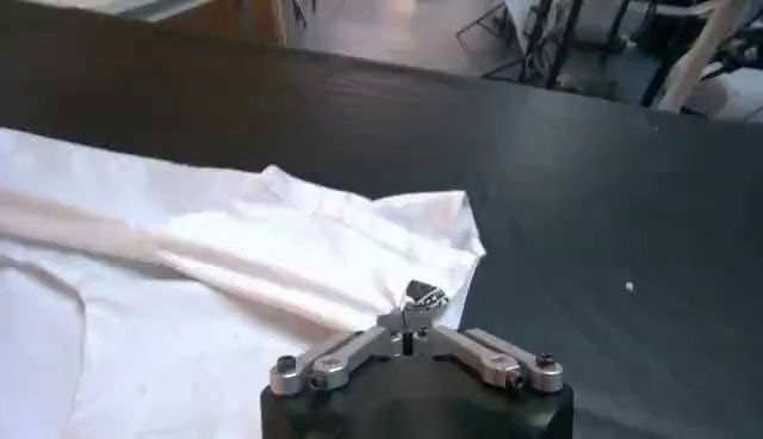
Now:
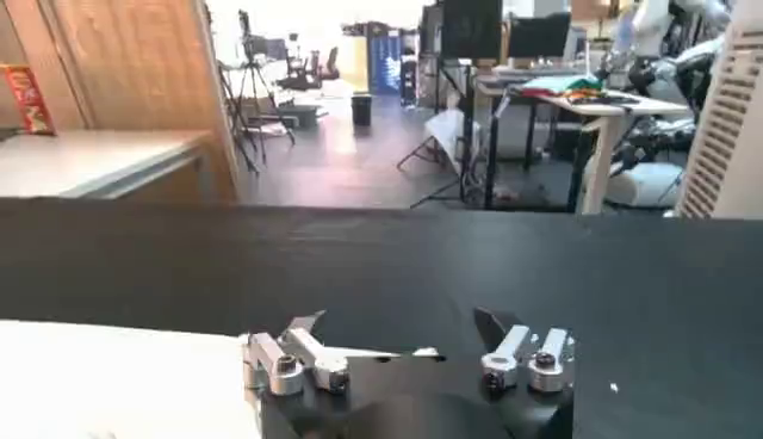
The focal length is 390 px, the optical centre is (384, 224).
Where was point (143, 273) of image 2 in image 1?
[173, 102]
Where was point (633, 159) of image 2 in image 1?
[740, 59]
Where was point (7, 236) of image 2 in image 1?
[44, 46]
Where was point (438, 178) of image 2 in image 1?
[499, 55]
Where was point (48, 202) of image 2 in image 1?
[82, 15]
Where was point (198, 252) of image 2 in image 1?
[229, 88]
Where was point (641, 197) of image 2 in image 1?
[729, 111]
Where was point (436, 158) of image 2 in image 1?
[502, 31]
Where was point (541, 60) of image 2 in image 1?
out of view
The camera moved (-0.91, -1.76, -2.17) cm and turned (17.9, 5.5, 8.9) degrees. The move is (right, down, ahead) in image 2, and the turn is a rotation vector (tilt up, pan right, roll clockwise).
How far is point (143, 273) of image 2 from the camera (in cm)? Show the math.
In image 1: (173, 102)
Lens distortion: small
Corrected for the turn = (173, 102) rotated by (-17.9, -5.5, -8.9) degrees = (123, 261)
Disparity in x = 123 − 143 = -20 px
Pixels from centre = 123 − 384 = -261 px
Depth = (focal length × move right − pixels from centre × move ahead) ÷ disparity = (390 × (-0.91) − (-261) × (-2.17)) ÷ (-20) = (-354.9 − 566.37) ÷ (-20) = -921.27 ÷ (-20) = 46.1 cm
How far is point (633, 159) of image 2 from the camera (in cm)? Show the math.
In image 1: (740, 59)
Lens distortion: small
Corrected for the turn = (740, 59) rotated by (-17.9, -5.5, -8.9) degrees = (634, 155)
Disparity in y = 155 − 159 = -4 px, too small to triangulate
Estimated depth ≈ 178.5 cm
